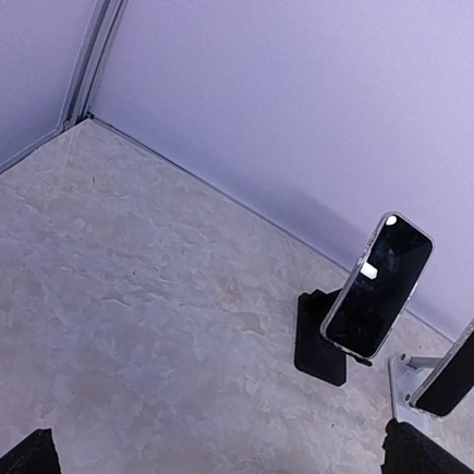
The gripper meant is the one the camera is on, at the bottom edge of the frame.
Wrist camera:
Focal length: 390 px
the phone near (379, 288) side relative to gripper (left/right): Right.
the phone near (379, 288) distance from lens: 372 millimeters.
